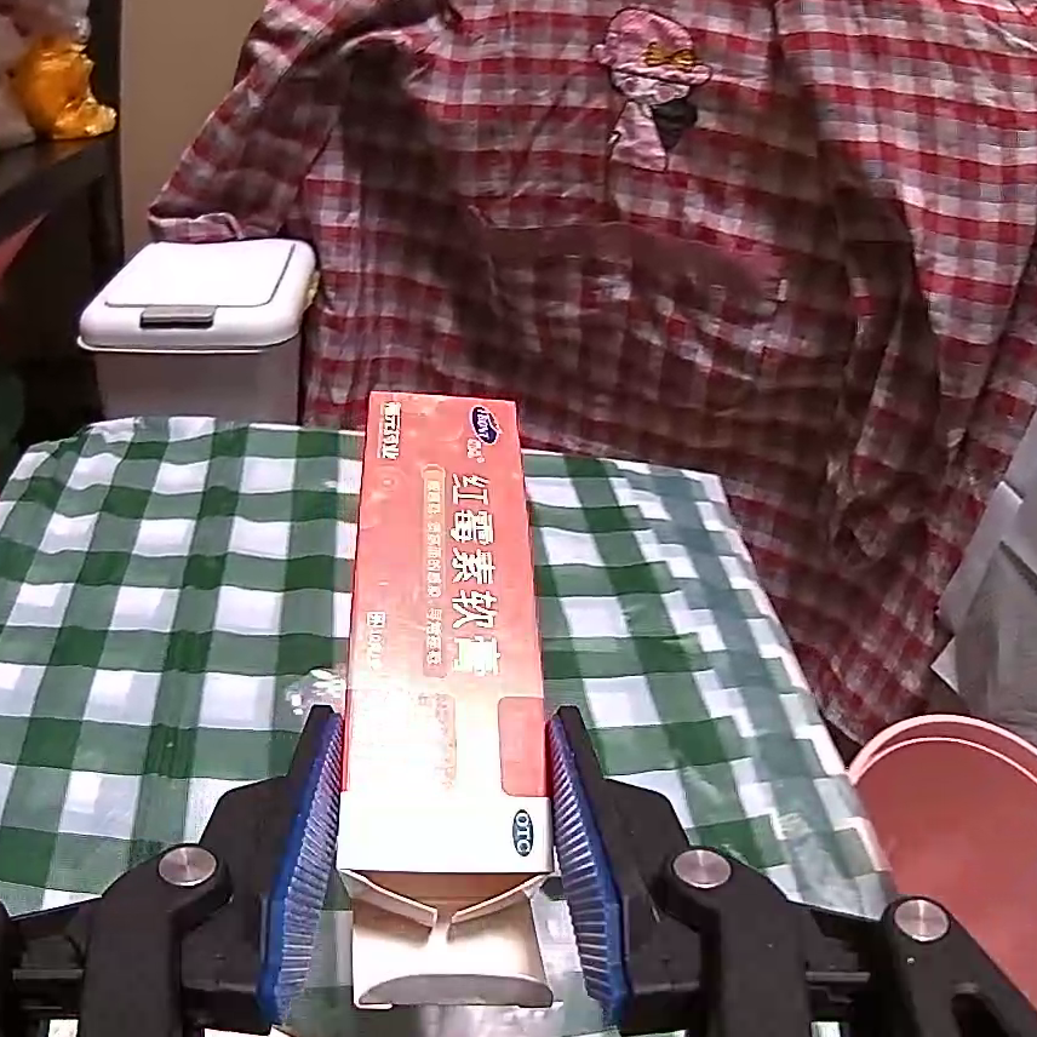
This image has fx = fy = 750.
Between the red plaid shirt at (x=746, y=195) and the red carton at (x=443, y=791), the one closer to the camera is the red carton.
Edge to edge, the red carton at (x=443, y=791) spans 32 mm.
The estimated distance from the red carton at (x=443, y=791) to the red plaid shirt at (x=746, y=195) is 641 mm.
